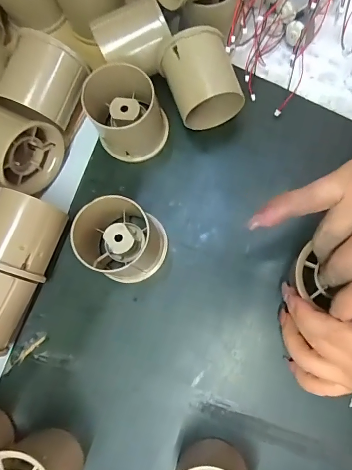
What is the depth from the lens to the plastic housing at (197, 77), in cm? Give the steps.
Edge pixels: (184, 29), (218, 125)
Real size across the view ≈ 7.8 cm
Apparent size = √((218 − 184)² + (125 − 29)²) = 102 px
Focal length ≈ 360 px
Depth = focal length × real size ÷ apparent size = 360 × 7.8 ÷ 102 = 27.5 cm
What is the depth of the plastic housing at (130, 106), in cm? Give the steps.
Edge pixels: (102, 65), (149, 159)
Real size across the view ≈ 8.0 cm
Apparent size = √((149 − 102)² + (159 − 65)²) = 105 px
Depth = focal length × real size ÷ apparent size = 360 × 8.0 ÷ 105 = 27.4 cm
